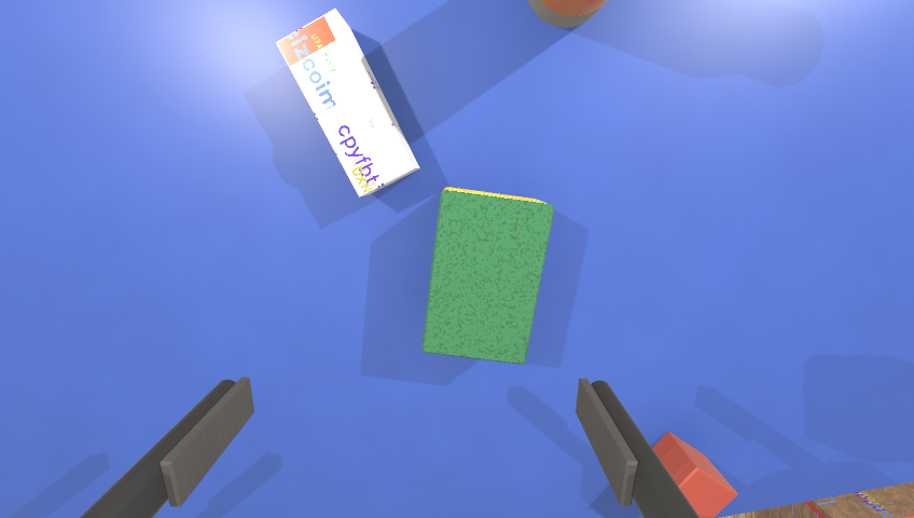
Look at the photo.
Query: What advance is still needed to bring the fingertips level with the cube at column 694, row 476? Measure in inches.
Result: 3.7 inches.
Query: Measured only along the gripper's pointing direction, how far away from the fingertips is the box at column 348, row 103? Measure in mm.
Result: 109 millimeters.
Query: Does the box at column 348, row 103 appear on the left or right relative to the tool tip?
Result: Left.
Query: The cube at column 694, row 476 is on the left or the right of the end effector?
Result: Right.
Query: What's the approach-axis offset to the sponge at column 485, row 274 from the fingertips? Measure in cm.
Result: 9.2 centimeters.
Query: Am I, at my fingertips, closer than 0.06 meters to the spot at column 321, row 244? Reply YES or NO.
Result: NO.
